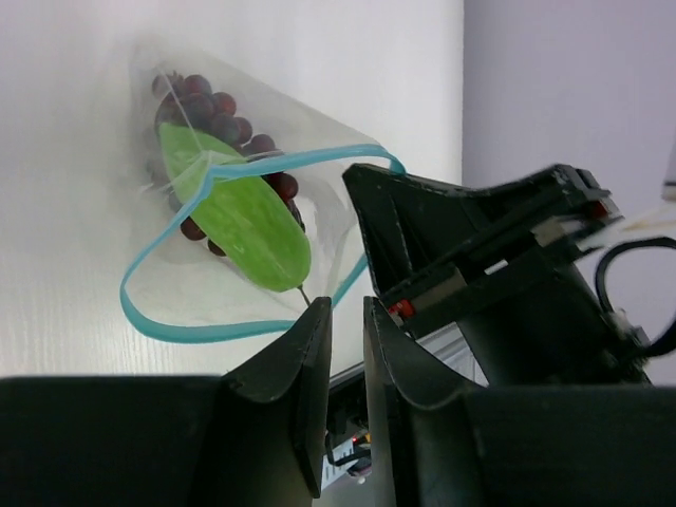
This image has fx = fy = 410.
| further back: the point at <302, 438> or the point at <31, 278> | The point at <31, 278> |
| distant one of the point at <153, 217>, the point at <655, 257> | The point at <655, 257> |
| farther-by the point at <228, 196> vs the point at <317, 383> | 158 millimetres |
| est. distance the point at <31, 278> to the point at <153, 217> | 89 millimetres |
| camera range to the point at <424, 133> | 582 millimetres |
